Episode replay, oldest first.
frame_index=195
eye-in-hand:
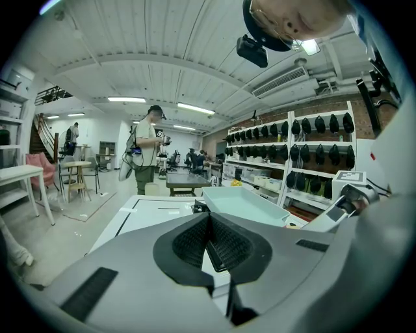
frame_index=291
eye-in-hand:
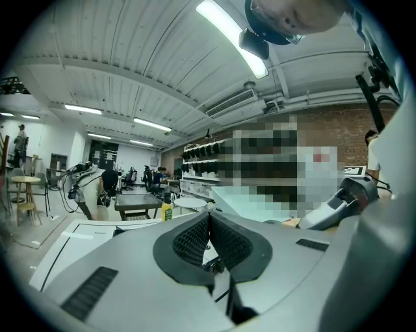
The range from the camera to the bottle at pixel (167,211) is 0.4 m.
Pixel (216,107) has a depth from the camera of 2.3 m.
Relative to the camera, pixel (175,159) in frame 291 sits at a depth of 4.5 m.
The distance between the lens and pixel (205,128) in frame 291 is 4.0 m.
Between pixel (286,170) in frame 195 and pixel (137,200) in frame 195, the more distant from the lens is pixel (286,170) in frame 195.
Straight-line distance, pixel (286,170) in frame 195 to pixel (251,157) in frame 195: 1.0 m.
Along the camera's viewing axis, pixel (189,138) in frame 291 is 4.6 m out.
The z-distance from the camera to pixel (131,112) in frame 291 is 2.7 m.
